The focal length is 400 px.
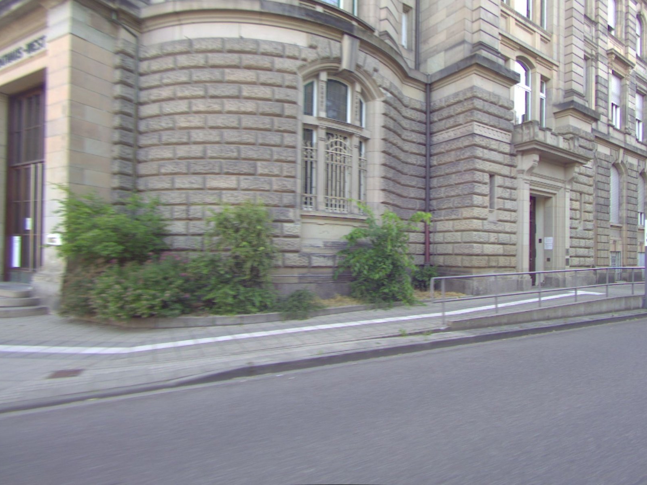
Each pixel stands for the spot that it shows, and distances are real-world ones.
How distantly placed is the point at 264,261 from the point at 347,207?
3.52 metres

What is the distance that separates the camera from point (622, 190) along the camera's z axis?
2011cm

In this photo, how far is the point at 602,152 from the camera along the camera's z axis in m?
18.7

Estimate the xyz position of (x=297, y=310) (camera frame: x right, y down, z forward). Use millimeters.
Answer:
(-533, 1333, 8105)

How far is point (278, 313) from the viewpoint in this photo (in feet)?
26.2

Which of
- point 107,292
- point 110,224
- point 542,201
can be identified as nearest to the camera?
point 107,292

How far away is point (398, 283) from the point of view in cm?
982

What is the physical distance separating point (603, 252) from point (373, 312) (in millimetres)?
16138

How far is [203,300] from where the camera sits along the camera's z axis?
8.18m

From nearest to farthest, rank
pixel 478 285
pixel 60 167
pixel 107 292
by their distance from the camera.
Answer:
pixel 107 292
pixel 60 167
pixel 478 285

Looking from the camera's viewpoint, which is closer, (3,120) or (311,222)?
(311,222)

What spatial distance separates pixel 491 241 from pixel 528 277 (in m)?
2.06

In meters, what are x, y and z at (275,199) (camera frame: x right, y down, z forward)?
(-1.12, -0.97, 9.45)

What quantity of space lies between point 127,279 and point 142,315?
68cm

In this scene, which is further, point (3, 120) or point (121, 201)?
point (3, 120)

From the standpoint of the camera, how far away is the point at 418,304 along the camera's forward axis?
30.9ft

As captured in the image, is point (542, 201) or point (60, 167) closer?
point (60, 167)

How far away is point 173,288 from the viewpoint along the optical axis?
7535mm

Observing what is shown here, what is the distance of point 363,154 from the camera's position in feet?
36.9

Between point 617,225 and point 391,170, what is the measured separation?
1598 cm

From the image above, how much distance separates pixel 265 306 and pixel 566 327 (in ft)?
20.5

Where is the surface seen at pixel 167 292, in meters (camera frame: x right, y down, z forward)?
(-2.82, 0.88, 7.34)

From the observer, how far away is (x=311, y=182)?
10.2 meters
